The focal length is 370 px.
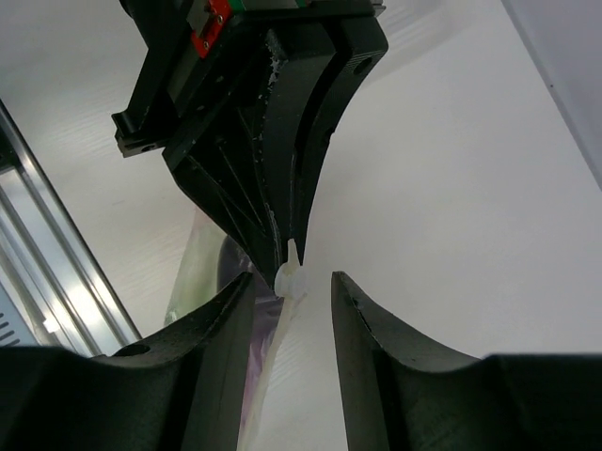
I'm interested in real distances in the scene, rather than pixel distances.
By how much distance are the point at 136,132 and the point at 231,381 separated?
0.358ft

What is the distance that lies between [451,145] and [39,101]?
21.23 inches

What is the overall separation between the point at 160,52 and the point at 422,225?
45.9 cm

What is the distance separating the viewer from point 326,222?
0.488 meters

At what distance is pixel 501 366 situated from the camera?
0.034m

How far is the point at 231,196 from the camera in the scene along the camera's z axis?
0.537ft

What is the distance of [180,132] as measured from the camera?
6.01 inches

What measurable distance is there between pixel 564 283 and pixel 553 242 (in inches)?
2.58

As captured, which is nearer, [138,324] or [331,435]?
[138,324]

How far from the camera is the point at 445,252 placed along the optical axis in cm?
52.5

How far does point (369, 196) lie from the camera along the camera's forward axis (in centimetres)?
50.4

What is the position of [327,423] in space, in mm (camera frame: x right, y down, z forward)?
(34, 249, 468)

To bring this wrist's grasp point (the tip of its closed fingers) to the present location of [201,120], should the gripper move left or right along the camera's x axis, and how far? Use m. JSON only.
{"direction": "left", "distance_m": 0.034}

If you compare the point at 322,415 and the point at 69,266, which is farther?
the point at 322,415

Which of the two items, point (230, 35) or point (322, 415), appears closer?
point (230, 35)

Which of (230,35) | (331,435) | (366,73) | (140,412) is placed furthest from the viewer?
(331,435)

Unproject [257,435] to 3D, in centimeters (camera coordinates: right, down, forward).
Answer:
(-5.4, 25.4, 44.8)

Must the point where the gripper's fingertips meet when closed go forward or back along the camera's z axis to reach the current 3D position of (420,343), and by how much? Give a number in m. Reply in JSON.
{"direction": "back", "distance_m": 0.065}

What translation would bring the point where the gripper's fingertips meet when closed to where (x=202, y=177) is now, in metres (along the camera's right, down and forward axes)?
(-0.043, -0.044, 0.024)

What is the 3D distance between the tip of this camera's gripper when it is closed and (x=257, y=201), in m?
0.038

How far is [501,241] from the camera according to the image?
54.8 cm

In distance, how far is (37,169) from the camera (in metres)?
0.415

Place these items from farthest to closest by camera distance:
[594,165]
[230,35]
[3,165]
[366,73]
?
[594,165]
[3,165]
[366,73]
[230,35]

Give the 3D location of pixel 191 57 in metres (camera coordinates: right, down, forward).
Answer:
(-0.034, -0.053, 0.113)

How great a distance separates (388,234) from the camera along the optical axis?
19.93 inches

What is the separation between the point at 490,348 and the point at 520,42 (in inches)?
19.22

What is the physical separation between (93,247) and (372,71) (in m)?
0.432
